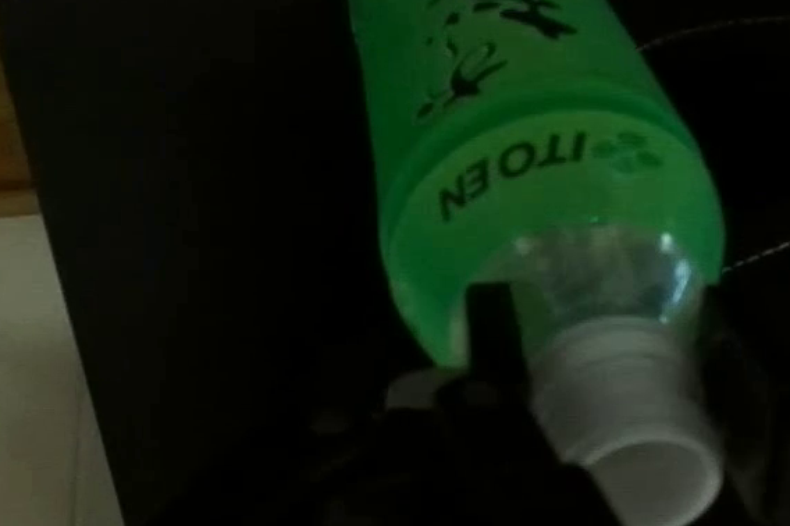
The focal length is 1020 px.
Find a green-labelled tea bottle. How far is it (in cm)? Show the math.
Pixel: (550, 196)
Endpoints: (394, 297), (681, 122)
Span in pixels = sqrt((681 - 394)**2 + (297 - 122)**2) = 336 px
Real span ~ 6.1 cm
Distance = focal length * real span / span in pixels = 1020 * 6.1 / 336 = 18.5 cm
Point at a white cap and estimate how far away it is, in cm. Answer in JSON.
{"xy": [616, 387], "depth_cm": 14.8}
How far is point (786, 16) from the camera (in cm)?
31.6
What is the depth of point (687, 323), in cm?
16.4
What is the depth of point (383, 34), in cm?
23.8
